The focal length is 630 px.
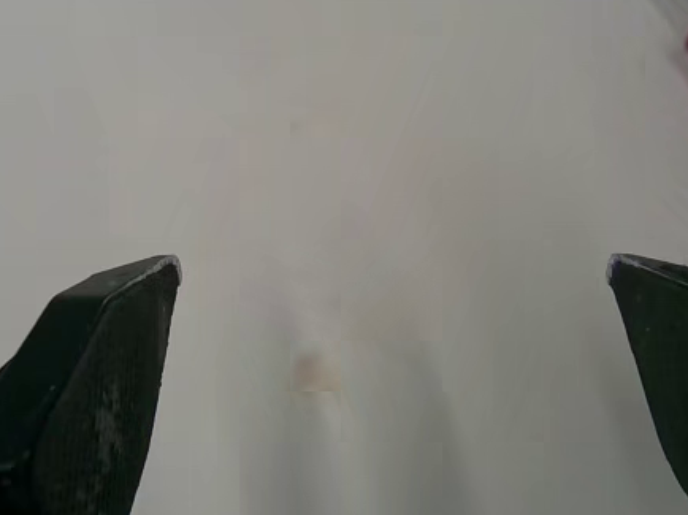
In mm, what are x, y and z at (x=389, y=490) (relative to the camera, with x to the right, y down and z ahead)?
(11, 55, 150)

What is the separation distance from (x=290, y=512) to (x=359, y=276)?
60mm

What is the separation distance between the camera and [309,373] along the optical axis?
0.528 feet

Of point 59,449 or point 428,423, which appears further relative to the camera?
point 428,423

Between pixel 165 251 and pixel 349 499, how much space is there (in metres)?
0.082

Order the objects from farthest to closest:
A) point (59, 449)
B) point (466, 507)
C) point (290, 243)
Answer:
point (290, 243) → point (466, 507) → point (59, 449)

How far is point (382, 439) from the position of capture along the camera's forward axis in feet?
0.505

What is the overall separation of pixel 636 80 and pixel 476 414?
11.0cm

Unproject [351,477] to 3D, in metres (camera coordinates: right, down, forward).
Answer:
(0.002, 0.052, 0.152)

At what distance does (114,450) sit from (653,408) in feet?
0.236

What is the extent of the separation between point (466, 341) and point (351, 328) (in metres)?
0.030

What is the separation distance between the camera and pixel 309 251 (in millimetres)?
172

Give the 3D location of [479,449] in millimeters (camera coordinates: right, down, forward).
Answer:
(32, 45, 149)

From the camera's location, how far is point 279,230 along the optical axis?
175 millimetres

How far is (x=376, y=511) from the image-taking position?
148 mm

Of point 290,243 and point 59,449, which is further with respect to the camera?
point 290,243

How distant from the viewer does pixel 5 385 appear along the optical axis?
62 mm

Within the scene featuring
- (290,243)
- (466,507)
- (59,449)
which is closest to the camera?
(59,449)

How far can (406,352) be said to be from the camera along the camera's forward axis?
0.160 meters

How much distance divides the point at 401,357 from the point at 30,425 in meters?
0.111

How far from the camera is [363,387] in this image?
6.25 inches

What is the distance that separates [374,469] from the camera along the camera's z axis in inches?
5.97
